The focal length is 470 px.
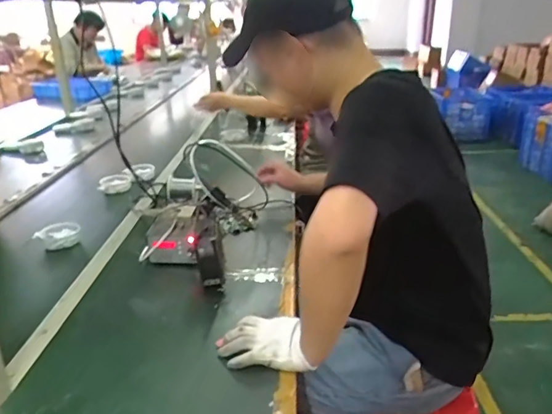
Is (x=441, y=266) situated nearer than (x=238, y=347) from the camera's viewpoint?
No

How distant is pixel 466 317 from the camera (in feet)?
2.857

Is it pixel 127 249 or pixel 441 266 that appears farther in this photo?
pixel 127 249

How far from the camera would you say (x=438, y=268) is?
84.1 cm

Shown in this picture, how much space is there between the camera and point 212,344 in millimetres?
748

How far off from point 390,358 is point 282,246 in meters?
0.377

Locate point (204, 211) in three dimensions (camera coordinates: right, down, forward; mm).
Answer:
(-142, 8, 926)

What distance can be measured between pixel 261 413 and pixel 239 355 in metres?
0.097

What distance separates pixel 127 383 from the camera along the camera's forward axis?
65.8 centimetres

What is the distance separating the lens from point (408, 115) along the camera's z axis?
67.3 centimetres

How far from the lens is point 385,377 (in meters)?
0.845

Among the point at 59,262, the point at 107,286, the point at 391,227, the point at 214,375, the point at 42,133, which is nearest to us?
the point at 214,375

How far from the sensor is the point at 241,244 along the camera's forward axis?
1.070 m

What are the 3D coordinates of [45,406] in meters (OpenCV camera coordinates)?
(-0.310, 0.268, 0.628)

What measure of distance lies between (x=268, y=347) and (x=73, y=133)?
176.2cm

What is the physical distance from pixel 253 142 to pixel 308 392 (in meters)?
1.324

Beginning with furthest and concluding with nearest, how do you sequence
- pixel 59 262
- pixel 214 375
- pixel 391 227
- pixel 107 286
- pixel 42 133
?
pixel 42 133 → pixel 59 262 → pixel 107 286 → pixel 391 227 → pixel 214 375

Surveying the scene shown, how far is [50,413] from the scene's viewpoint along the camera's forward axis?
0.617 meters

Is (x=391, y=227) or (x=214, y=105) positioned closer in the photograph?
(x=391, y=227)

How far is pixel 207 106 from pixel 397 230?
1.466 meters

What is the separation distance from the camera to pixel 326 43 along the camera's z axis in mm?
862

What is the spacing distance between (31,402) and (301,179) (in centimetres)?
80.0

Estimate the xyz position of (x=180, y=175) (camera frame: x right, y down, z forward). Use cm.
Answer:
(-21.9, -7.1, 106.7)
